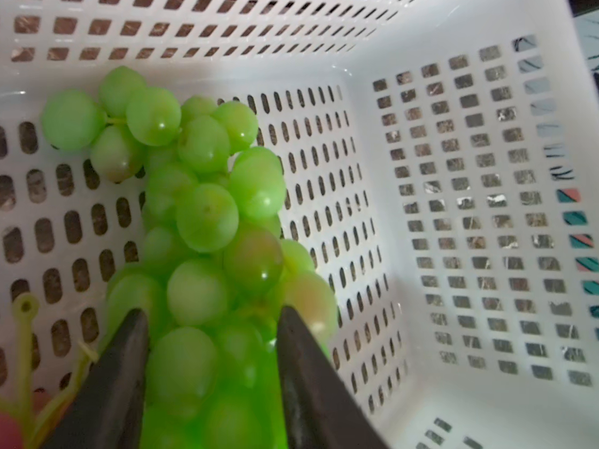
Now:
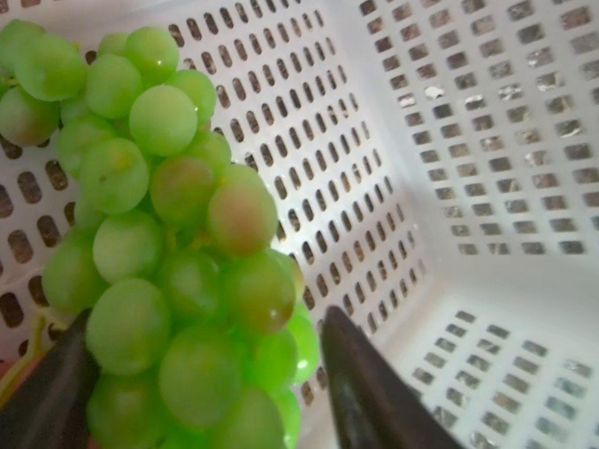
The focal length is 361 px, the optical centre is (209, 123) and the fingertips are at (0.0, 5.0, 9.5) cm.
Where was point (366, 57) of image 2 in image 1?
[381, 162]
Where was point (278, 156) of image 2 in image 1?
[303, 235]
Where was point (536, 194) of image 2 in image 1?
[515, 317]
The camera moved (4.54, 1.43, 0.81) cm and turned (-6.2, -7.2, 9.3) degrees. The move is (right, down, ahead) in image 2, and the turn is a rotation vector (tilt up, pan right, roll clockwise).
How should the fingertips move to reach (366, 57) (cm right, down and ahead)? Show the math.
In image 1: (381, 162)
Lens distortion: small
With the camera's turn undone = (381, 162) rotated by (6.2, 7.2, -9.3) degrees = (441, 90)
Disparity in x = 441 - 366 = 75 px
Pixels from centre = 441 - 209 = 232 px
Depth = (focal length * move right - pixels from centre * move ahead) / disparity = (361 * 4.54 - 232 * 0.81) / 75 = (1638.94 - 187.92) / 75 = 1451.02 / 75 = 19.3 cm
Right of the camera: about 8.4 cm
Down from the camera: about -3.3 cm
Offset = (right, down, depth) - fingertips = (8.4, -3.3, 19.3) - (0.0, 5.0, 9.5) = (8.4, -8.3, 9.8) cm
If I closed now, would that point be between the fingertips? no
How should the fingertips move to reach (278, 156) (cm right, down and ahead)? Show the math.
In image 1: (303, 235)
Lens distortion: small
With the camera's turn undone = (303, 235) rotated by (6.2, 7.2, -9.3) degrees = (364, 177)
Disparity in x = 364 - 278 = 86 px
Pixels from centre = 364 - 209 = 155 px
Depth = (focal length * move right - pixels from centre * move ahead) / disparity = (361 * 4.54 - 155 * 0.81) / 86 = (1638.94 - 125.55) / 86 = 1513.39 / 86 = 17.6 cm
Right of the camera = (x - centre x) * depth / focal length = (278 - 209) * 17.6 / 361 = 3.4 cm
Down from the camera = (y - centre y) * depth / focal length = (156 - 123) * 17.6 / 361 = 1.6 cm
Offset = (right, down, depth) - fingertips = (3.4, 1.6, 17.6) - (0.0, 5.0, 9.5) = (3.4, -3.4, 8.1) cm
If I closed now, would that point be between the fingertips? no
